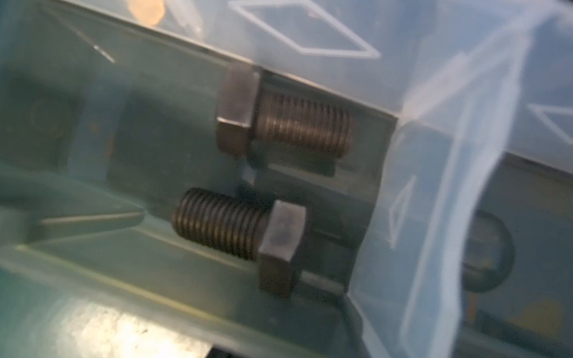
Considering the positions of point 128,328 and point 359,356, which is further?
point 128,328

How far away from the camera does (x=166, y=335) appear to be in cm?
9.6

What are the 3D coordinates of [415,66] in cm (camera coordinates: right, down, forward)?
(3.2, -2.6, 7.2)

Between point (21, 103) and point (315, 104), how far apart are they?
0.11 metres

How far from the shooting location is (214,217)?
0.08 m

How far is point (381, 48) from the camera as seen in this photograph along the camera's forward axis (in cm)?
7.1

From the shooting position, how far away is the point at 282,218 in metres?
0.07

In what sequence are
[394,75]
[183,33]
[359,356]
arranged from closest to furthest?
[359,356], [394,75], [183,33]

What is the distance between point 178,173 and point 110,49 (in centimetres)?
5.0

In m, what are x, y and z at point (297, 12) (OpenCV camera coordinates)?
(0.003, -0.037, 0.069)

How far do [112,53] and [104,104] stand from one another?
18 millimetres

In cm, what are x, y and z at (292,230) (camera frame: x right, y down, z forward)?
(0.2, 1.3, 7.4)

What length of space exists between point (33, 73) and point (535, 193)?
183mm

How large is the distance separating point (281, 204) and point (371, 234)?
0.107 feet

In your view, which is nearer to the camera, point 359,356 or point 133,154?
point 359,356

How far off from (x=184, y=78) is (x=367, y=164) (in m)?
0.07

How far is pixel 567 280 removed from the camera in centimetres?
9.5

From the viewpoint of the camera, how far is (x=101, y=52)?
0.10 m

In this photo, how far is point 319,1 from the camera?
0.209 ft

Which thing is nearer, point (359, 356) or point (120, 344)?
point (359, 356)

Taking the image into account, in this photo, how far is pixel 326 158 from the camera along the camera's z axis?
100 millimetres

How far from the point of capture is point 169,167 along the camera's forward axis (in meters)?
0.10

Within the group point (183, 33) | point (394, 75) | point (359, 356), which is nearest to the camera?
point (359, 356)
